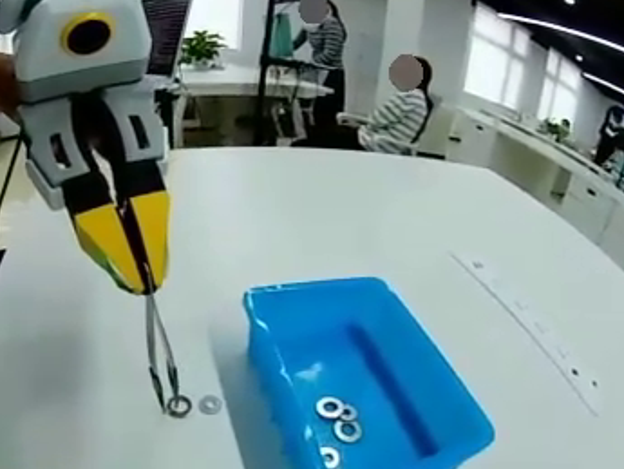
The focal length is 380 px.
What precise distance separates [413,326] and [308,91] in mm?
2146

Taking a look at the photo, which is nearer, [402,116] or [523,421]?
[523,421]

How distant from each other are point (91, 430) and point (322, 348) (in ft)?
0.62

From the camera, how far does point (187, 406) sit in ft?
0.76

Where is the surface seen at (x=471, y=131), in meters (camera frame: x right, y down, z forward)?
(1.387, -0.939, 3.052)

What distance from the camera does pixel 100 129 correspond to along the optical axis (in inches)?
7.71

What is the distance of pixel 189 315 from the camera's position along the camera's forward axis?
1.024 ft

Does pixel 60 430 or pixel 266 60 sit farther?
pixel 266 60

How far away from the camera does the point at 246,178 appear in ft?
2.07

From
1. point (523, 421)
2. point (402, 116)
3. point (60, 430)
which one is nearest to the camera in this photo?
point (60, 430)

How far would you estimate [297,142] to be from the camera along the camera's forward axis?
92.53 inches

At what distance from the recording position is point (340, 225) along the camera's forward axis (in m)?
0.53

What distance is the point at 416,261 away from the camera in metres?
0.48

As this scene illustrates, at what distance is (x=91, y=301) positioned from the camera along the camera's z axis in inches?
12.00

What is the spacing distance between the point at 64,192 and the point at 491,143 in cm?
313.8

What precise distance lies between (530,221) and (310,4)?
1598 millimetres

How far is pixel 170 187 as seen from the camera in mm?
561

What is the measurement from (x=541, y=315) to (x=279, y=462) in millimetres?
395

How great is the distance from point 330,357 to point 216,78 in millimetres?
2315

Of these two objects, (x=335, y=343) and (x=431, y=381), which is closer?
(x=431, y=381)

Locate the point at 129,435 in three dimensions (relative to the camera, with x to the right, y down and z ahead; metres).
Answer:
(-0.115, 0.126, 0.199)

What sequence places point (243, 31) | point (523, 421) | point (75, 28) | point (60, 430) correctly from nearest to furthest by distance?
point (75, 28)
point (60, 430)
point (523, 421)
point (243, 31)

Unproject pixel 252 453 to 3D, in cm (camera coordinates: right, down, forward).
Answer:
(-3.4, 13.6, 20.9)
